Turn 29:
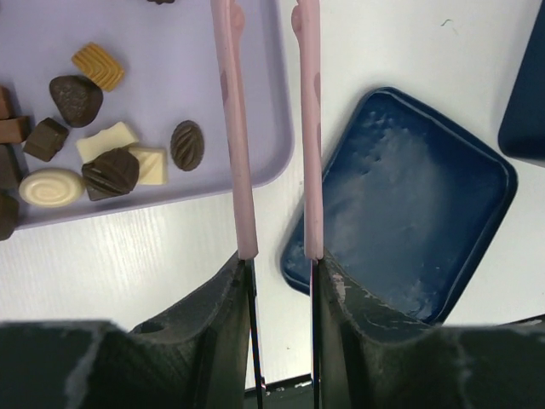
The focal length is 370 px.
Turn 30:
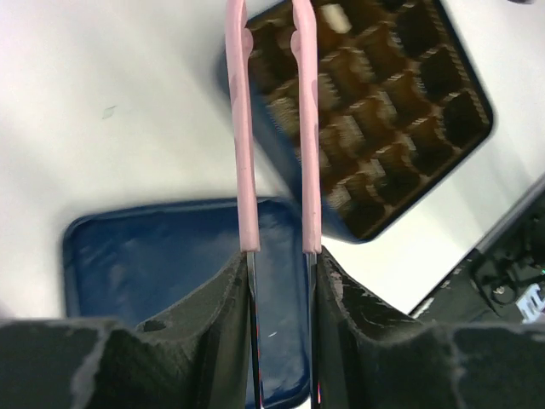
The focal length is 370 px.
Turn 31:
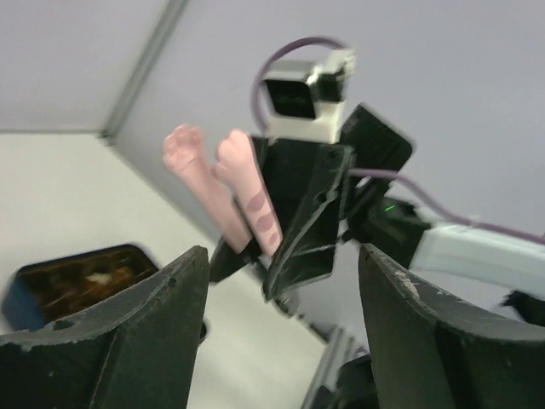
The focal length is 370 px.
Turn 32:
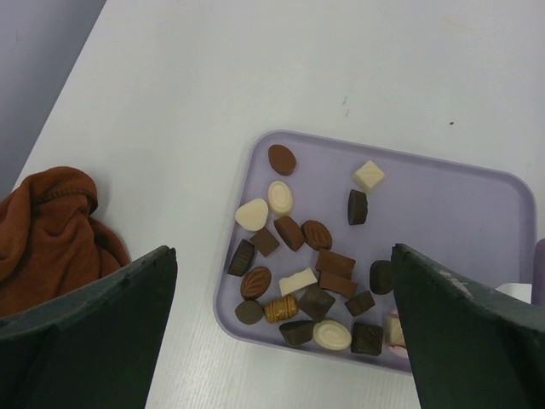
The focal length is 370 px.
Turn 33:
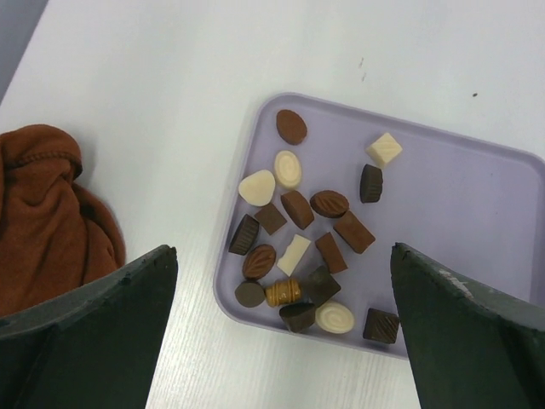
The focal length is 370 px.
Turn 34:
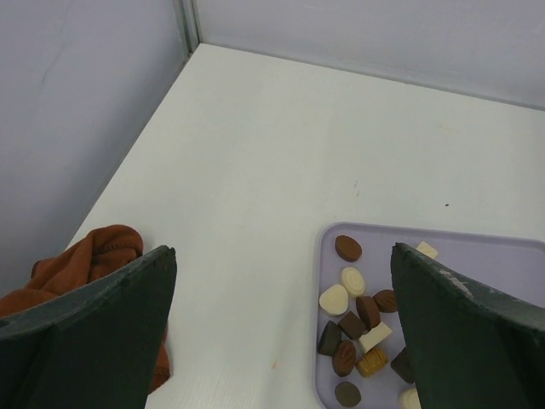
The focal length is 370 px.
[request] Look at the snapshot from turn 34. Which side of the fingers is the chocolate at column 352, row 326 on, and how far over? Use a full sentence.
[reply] Lining my fingers up with the chocolate at column 352, row 326 takes a sideways move of 2.8 inches right.
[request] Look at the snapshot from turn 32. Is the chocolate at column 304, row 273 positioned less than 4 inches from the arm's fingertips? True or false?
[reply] false
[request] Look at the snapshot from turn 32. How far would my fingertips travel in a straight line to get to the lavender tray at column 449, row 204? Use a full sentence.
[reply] The straight-line distance between the gripper tips and the lavender tray at column 449, row 204 is 11.8 inches.
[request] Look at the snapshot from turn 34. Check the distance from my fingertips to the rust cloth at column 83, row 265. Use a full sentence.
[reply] The gap between the jaw tips and the rust cloth at column 83, row 265 is about 11.7 inches.
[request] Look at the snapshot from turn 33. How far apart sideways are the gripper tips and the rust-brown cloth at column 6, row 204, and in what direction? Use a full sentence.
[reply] The lateral move that lines the hand up with the rust-brown cloth at column 6, row 204 is 8.1 inches left.
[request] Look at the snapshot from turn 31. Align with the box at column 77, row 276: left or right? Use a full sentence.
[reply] To reach the box at column 77, row 276, the hand has to go left.
